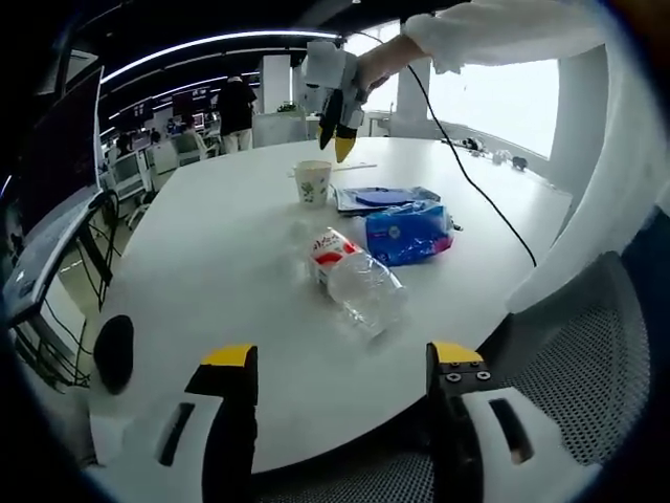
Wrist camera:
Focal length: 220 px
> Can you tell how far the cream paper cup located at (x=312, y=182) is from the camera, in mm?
The cream paper cup located at (x=312, y=182) sits about 387 mm away.
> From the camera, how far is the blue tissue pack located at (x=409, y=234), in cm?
Close to 30.9 cm.
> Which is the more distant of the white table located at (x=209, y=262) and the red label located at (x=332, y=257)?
The white table, it's more distant.
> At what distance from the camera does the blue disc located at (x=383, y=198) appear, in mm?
431 mm, roughly.
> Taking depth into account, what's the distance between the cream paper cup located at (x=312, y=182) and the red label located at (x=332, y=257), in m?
They're about 0.215 m apart.
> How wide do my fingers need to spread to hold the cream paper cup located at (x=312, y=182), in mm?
Roughly 60 mm.
